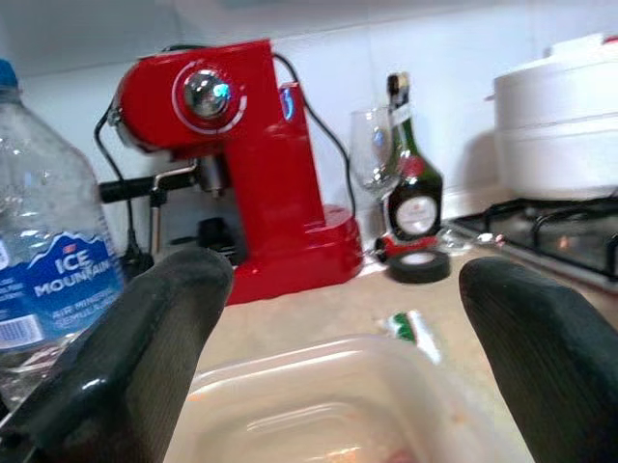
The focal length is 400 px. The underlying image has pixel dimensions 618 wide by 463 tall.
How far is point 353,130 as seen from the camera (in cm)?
51.0

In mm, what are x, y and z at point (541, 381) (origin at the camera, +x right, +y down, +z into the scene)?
(41, 27, 70)

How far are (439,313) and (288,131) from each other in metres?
0.25

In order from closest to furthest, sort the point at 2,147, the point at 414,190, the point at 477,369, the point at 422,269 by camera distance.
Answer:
the point at 2,147, the point at 477,369, the point at 422,269, the point at 414,190

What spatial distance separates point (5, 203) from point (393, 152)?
0.47 meters

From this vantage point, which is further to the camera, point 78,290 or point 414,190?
point 414,190

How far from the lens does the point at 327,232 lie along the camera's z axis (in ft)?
1.50

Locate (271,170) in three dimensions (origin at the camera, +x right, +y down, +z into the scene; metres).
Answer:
(-0.044, -0.067, 0.432)

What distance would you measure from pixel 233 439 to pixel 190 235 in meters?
0.47

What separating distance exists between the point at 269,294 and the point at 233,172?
0.14 m

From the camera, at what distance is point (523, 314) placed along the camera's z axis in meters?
0.07

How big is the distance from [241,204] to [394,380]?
0.30m

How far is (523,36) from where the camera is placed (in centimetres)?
65.2

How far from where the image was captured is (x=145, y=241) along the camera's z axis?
52.6cm

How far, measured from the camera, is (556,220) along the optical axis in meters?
0.47

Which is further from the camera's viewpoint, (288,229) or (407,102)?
(407,102)

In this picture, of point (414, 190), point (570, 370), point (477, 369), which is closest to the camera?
point (570, 370)

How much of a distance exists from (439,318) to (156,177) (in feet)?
1.11

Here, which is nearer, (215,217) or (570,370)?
(570,370)

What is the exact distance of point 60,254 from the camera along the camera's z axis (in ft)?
0.54

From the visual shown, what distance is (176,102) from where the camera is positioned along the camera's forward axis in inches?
15.71

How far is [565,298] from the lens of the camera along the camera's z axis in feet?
0.23

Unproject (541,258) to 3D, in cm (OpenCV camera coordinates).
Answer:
(23.7, 2.8, 40.3)
